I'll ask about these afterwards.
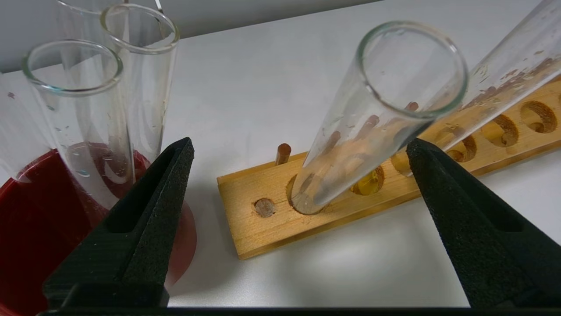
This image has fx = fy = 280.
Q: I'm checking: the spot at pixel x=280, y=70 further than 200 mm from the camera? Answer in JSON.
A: {"answer": true}
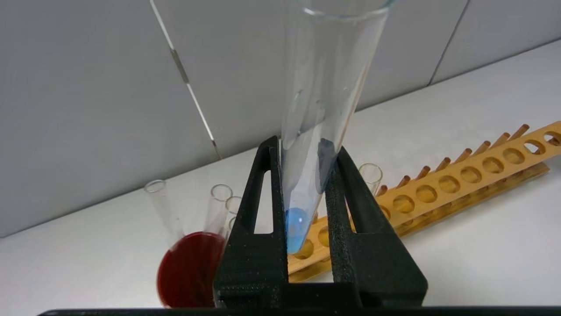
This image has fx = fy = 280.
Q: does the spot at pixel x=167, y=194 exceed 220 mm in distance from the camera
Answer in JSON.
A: {"answer": true}
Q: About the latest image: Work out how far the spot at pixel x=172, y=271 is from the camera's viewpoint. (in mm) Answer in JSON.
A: {"answer_mm": 292}
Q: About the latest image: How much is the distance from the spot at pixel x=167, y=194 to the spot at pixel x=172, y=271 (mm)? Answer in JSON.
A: {"answer_mm": 165}
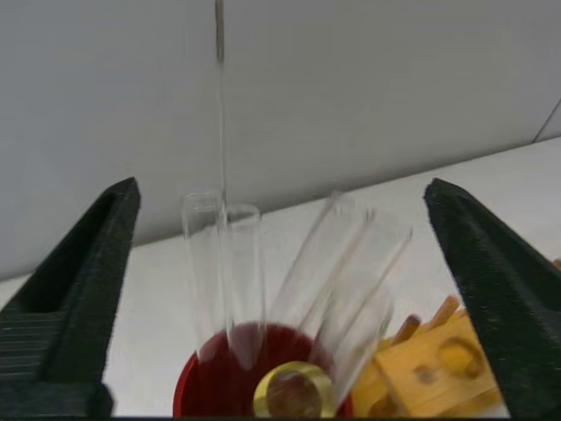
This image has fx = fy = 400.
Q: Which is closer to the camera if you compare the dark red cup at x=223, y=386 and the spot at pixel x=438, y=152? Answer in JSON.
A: {"answer": "dark red cup at x=223, y=386"}
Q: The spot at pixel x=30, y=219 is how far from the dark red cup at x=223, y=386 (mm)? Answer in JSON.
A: {"answer_mm": 199}
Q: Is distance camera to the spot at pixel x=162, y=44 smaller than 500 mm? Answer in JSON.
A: {"answer": true}
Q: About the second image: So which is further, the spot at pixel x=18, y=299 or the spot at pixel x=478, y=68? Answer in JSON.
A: {"answer": "spot at pixel x=478, y=68"}
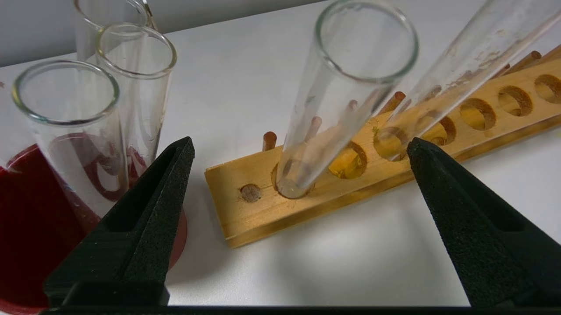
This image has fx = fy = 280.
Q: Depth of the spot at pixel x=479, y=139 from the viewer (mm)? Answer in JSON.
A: {"answer_mm": 161}
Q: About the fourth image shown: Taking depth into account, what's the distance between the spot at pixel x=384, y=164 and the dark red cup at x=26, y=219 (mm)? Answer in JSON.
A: {"answer_mm": 186}
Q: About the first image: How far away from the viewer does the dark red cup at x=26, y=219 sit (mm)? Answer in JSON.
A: {"answer_mm": 136}
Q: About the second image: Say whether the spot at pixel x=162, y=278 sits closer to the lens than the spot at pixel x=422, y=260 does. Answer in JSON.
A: {"answer": true}
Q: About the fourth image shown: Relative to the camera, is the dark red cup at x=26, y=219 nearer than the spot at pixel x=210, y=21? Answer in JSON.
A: {"answer": true}
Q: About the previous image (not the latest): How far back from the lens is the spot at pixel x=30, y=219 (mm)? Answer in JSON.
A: {"answer_mm": 291}
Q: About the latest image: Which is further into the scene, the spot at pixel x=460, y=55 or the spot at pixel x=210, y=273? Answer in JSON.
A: {"answer": "spot at pixel x=210, y=273"}
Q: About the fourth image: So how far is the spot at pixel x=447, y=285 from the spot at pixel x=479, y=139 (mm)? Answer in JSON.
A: {"answer_mm": 120}
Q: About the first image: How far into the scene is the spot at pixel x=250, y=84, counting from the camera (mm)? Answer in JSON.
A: {"answer_mm": 265}
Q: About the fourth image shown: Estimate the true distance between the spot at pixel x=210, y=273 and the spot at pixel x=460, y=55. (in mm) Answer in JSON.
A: {"answer_mm": 195}
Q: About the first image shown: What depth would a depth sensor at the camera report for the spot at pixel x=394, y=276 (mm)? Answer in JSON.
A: {"answer_mm": 209}
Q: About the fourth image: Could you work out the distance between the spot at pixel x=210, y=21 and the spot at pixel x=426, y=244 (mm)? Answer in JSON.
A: {"answer_mm": 292}
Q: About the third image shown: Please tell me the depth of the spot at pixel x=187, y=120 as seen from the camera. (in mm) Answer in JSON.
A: {"answer_mm": 292}
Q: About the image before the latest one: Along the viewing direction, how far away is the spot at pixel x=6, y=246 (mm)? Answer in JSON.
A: {"answer_mm": 298}
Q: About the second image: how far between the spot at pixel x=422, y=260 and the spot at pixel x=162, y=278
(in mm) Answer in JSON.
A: {"answer_mm": 302}
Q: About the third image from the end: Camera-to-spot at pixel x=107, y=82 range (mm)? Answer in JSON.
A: {"answer_mm": 297}
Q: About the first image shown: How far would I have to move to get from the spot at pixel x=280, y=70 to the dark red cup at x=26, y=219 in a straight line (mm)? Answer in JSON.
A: {"answer_mm": 218}
